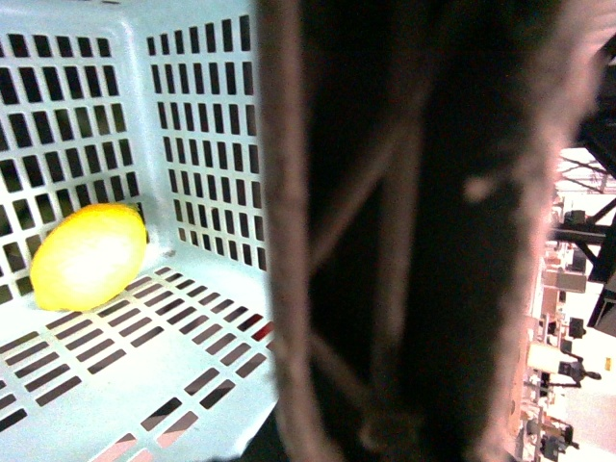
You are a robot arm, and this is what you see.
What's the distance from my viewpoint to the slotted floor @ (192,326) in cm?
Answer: 27.5
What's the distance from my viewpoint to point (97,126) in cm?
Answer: 27.9
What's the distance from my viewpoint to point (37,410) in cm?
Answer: 21.8
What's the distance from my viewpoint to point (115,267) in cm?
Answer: 27.9
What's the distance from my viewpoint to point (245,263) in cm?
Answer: 31.2
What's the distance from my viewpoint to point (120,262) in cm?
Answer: 28.3
